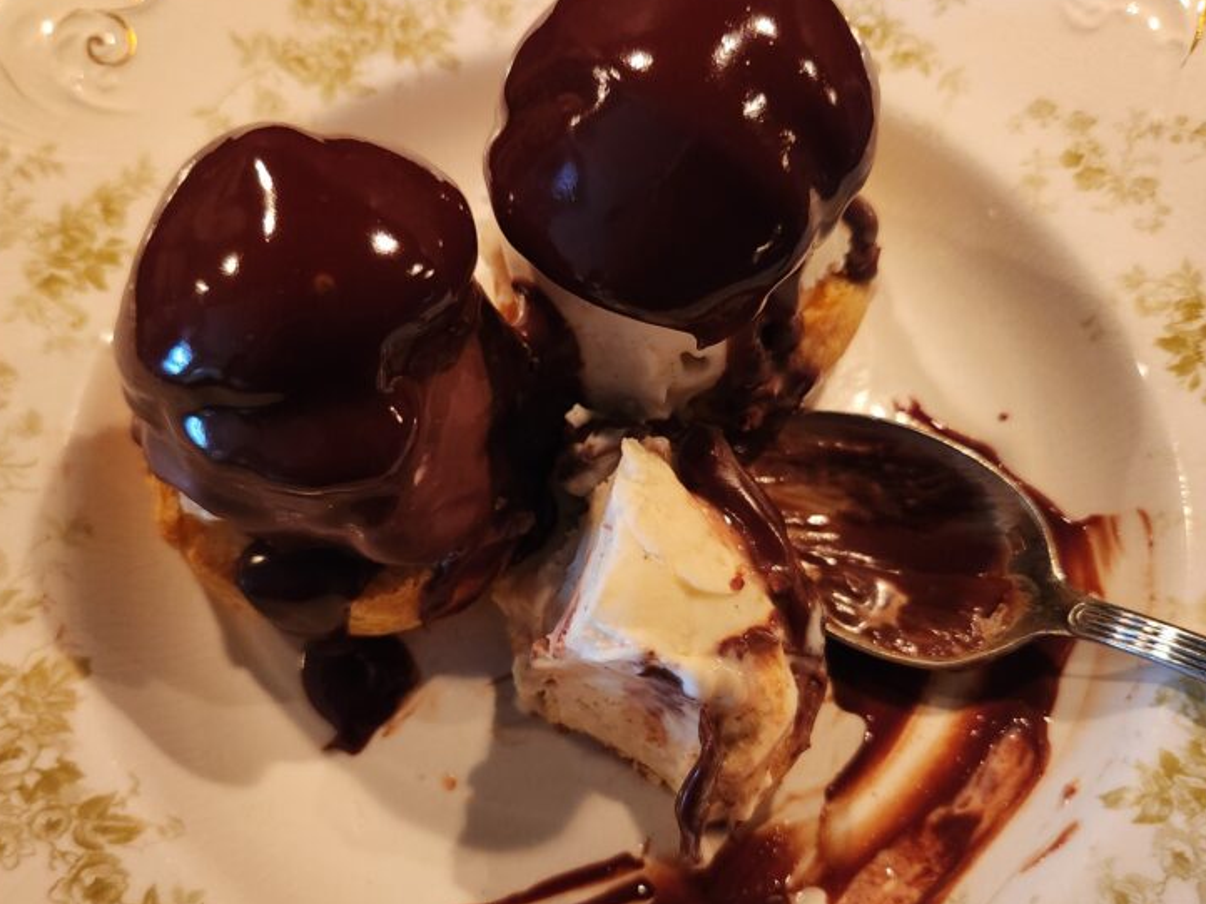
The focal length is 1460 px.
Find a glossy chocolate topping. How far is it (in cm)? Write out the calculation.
Pixel: (314, 348)
Edge pixels: (226, 136), (410, 560)
Apparent span = sqrt((410 - 226)**2 + (560 - 136)**2) = 462 px
Real span ~ 5.4 cm
Depth = focal length * real span / apparent span = 1460 * 5.4 / 462 = 17.1 cm
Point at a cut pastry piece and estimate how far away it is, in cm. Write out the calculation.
Pixel: (662, 640)
Edge pixels: (590, 502), (757, 799)
Apparent span = sqrt((757 - 590)**2 + (799 - 502)**2) = 341 px
Real span ~ 4.4 cm
Depth = focal length * real span / apparent span = 1460 * 4.4 / 341 = 18.8 cm
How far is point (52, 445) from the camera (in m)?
0.211
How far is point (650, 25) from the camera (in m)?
0.173
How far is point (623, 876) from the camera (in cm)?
21.0
